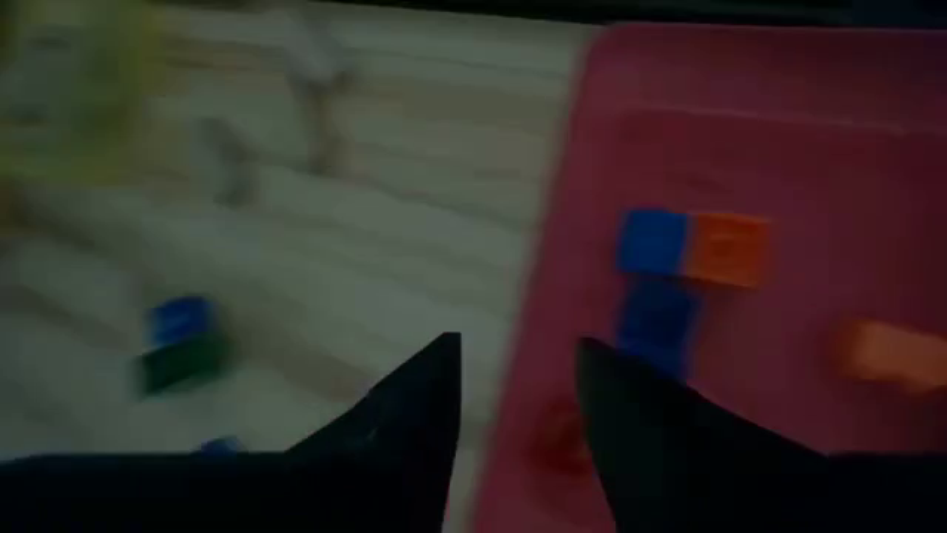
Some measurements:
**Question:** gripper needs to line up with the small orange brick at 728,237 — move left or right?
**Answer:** right

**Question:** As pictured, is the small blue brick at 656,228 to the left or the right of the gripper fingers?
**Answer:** right

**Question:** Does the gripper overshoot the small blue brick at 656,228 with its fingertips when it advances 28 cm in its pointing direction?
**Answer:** yes

